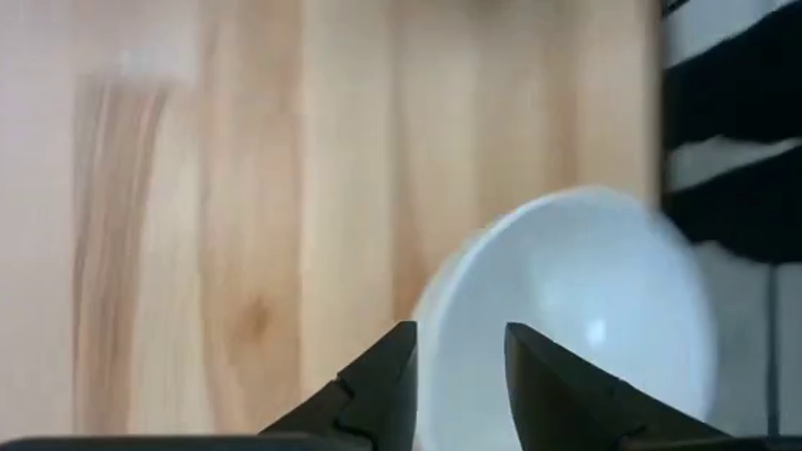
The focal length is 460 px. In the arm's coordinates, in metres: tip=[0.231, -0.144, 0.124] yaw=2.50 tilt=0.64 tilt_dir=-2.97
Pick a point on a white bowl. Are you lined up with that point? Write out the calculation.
White bowl: at (580, 269)
Spot straight below the gripper: (325, 324)
Offset right in the picture ≈ 0.111 m
Offset up in the picture ≈ 0.027 m
Picture right, in the arm's axes = (cos(yaw), sin(yaw)) = (cos(2.50), sin(2.50)) = (-0.801, 0.598)
Picture up, in the arm's axes = (-sin(yaw), cos(yaw)) = (-0.598, -0.801)
Move = offset right · picture right + offset up · picture up = 0.111 · (-0.801, 0.598) + 0.027 · (-0.598, -0.801) = (-0.105, 0.045) m
Target = tip + move = (0.231, -0.144) + (-0.105, 0.045) = (0.126, -0.099) m
Distance to move = √((-0.105)² + 0.045²) = 0.114 m
Lined up (within 0.02 m)? 0.114 ≥ 0.02, so no
